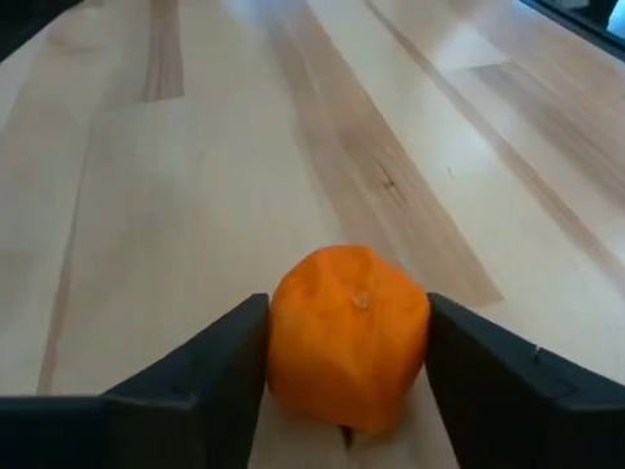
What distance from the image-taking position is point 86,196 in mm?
167

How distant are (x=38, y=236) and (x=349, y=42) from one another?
0.658 feet

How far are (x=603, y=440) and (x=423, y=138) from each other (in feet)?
0.500

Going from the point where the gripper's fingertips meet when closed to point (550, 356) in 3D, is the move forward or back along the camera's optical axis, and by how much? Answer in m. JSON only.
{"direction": "back", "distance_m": 0.039}

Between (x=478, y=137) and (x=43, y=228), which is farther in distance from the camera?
(x=478, y=137)

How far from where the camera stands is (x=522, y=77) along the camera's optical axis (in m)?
0.219

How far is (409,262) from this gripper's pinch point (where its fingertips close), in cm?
3.7

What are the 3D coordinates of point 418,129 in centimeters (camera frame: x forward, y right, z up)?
(19.0, 4.8, 4.7)

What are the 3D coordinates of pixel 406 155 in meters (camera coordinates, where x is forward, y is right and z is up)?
(0.177, 0.040, 0.033)

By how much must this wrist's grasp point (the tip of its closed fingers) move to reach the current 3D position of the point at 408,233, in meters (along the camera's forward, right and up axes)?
(0.036, 0.023, 0.020)

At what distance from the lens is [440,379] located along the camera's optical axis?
0.298 ft

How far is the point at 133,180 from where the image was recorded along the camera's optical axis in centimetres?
17.2

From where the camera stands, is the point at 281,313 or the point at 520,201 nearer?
the point at 281,313

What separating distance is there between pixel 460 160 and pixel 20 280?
167mm

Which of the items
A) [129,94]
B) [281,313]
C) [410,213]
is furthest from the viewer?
[129,94]

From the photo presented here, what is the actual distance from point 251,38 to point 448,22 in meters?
0.128

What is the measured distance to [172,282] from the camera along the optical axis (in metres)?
0.135

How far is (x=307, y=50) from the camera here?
0.831 ft

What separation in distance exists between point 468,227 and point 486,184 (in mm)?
26

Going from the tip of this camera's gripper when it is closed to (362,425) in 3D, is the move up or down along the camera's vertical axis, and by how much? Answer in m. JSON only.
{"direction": "down", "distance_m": 0.022}

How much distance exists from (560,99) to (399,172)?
100 millimetres

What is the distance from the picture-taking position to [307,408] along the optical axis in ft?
0.313

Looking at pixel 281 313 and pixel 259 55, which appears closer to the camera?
pixel 281 313

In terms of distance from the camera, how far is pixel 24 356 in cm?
11.9

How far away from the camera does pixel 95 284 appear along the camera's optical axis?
0.136 m

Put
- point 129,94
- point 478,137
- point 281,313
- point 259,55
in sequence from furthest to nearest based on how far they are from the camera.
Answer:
point 259,55
point 129,94
point 478,137
point 281,313

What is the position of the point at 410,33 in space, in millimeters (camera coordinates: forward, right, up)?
(264, 62, 126)
